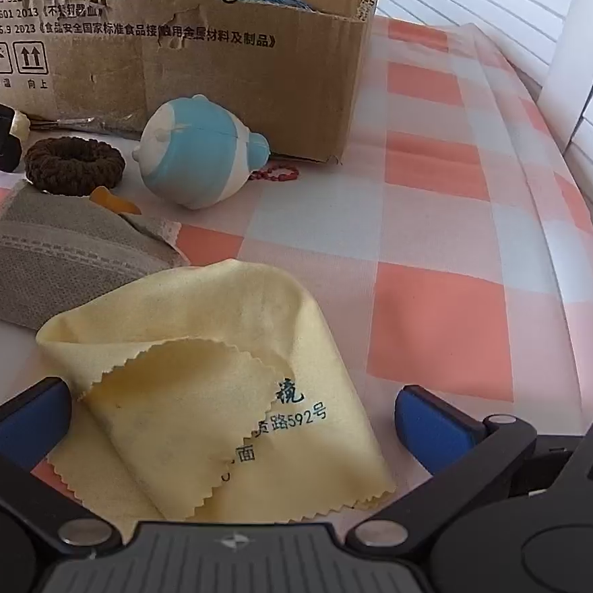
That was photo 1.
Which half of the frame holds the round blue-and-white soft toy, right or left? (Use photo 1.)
left
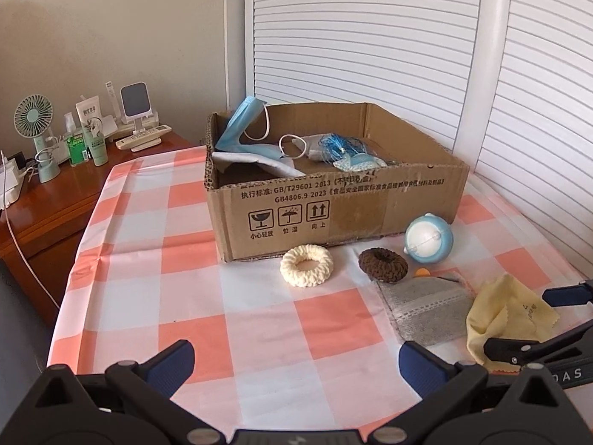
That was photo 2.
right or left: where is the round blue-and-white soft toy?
right
